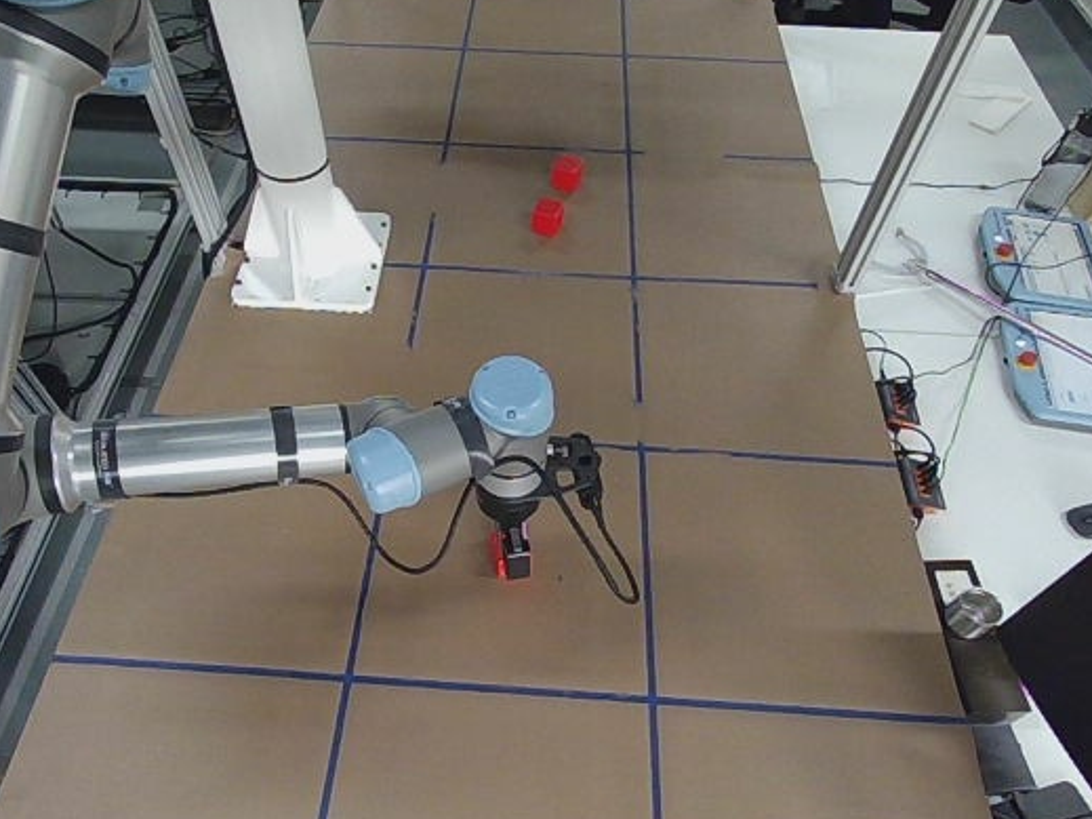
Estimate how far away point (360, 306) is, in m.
1.409
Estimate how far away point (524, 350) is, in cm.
135.8
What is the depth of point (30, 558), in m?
1.951
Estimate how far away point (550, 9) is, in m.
2.072
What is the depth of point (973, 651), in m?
1.081
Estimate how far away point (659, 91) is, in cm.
185.3
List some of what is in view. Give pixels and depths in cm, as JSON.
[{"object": "orange connector modules", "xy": [918, 470], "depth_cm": 129.3}, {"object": "aluminium frame post", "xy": [964, 24], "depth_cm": 104.4}, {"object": "metal cup", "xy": [968, 615], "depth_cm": 108.4}, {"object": "reacher grabber stick", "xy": [922, 264], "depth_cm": 164.8}]
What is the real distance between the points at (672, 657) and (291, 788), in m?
0.512
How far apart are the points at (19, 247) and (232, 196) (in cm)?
89.1
